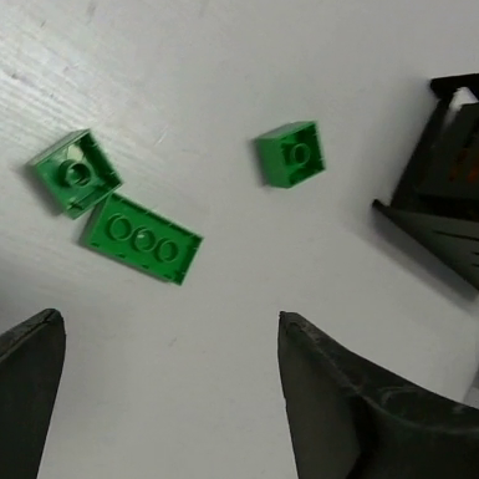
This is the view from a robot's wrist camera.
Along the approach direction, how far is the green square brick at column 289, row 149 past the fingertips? 15.9 centimeters
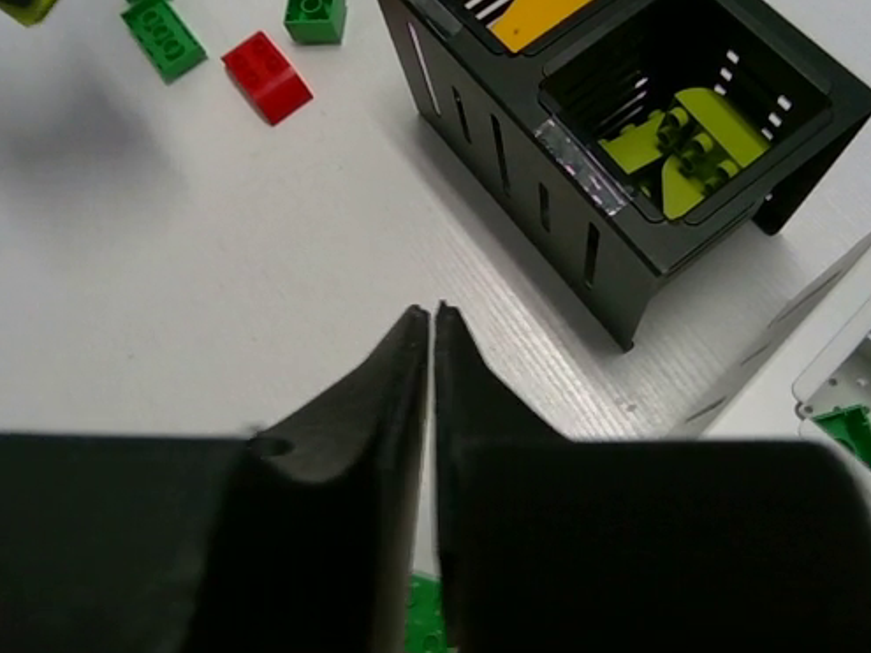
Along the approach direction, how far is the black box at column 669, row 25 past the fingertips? 17.8 centimeters
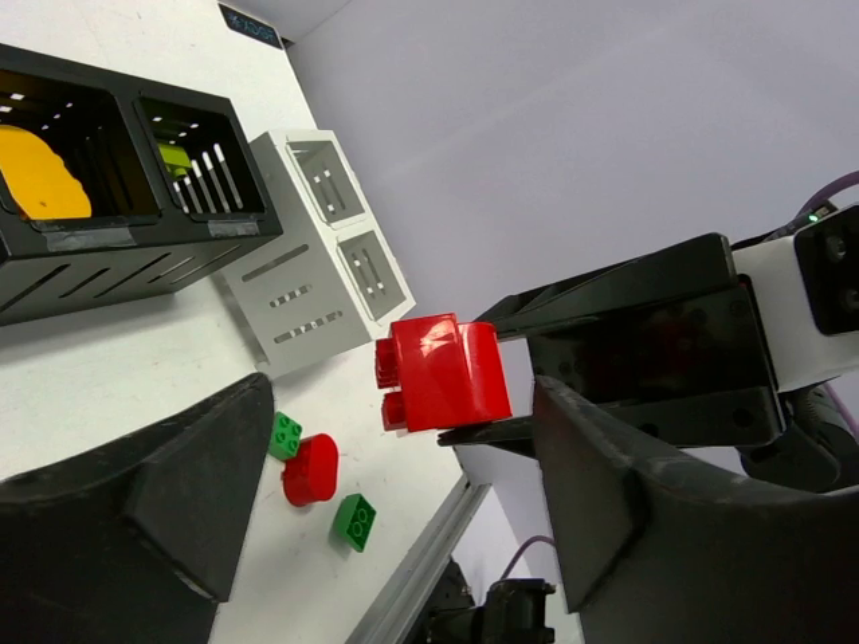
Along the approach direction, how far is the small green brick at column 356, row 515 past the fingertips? 10.2 centimeters
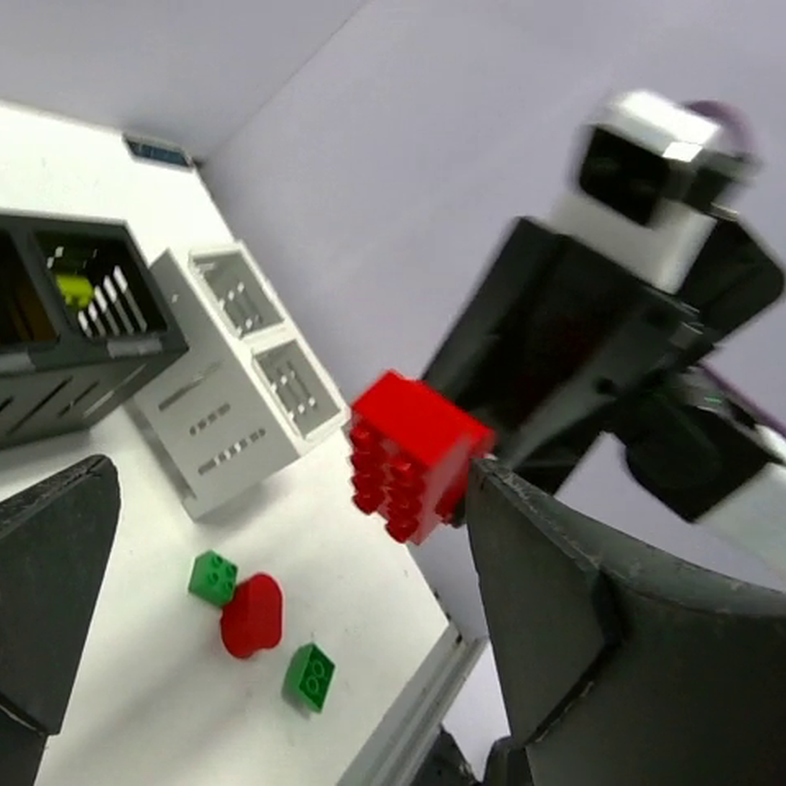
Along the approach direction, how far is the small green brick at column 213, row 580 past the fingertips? 13.0 centimeters
